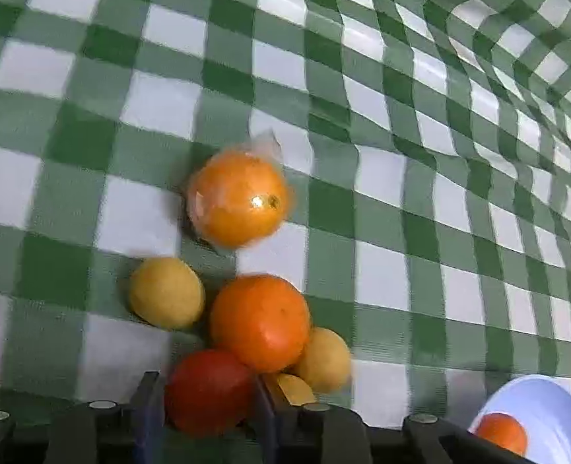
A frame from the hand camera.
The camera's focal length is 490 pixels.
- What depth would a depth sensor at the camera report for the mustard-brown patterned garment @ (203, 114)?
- Not in this picture.
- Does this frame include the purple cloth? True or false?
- False.
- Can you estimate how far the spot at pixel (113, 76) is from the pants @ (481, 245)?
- Not in view.
